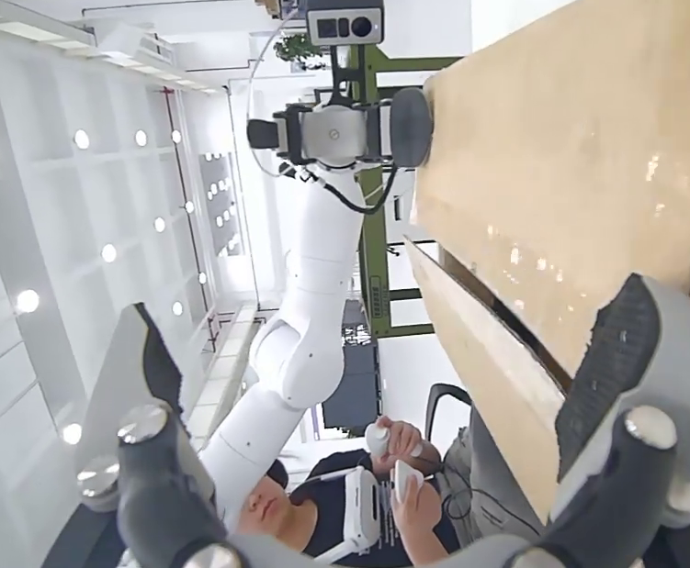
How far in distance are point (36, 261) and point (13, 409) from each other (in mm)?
1465

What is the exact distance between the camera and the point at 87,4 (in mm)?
4979

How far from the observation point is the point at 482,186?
0.229 metres

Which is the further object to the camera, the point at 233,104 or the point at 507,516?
the point at 233,104

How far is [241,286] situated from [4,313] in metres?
3.361

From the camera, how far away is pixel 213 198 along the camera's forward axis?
718.4 centimetres

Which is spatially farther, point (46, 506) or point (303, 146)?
point (46, 506)

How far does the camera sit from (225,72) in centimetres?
663.4

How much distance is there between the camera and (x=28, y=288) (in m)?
4.715

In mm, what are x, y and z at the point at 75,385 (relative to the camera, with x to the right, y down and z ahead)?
(-2847, 1078, 4835)

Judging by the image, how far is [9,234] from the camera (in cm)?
460.1

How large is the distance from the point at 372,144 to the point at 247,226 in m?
6.874

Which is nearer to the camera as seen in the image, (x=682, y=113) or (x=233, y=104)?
(x=682, y=113)

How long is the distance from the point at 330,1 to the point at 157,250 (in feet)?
22.599

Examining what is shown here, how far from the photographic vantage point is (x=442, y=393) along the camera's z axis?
1169 millimetres

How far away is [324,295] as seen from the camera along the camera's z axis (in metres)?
0.555

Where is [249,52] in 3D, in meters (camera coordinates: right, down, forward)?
(-1.408, -3.327, 6.365)
